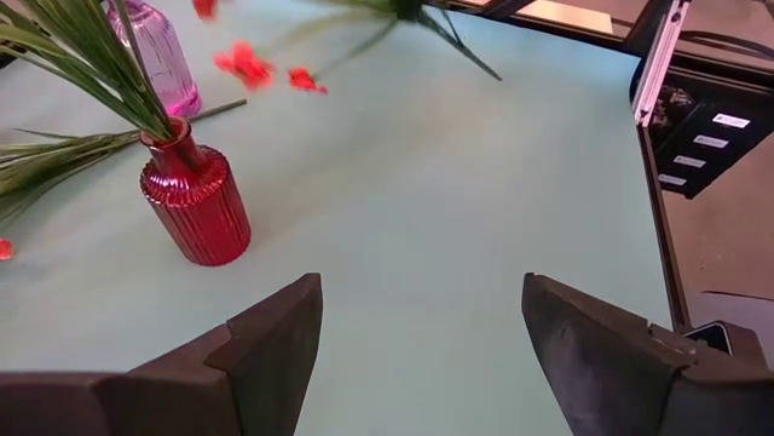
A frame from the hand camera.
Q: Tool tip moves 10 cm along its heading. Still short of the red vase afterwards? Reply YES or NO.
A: YES
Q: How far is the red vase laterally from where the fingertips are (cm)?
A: 14.6 cm to the left
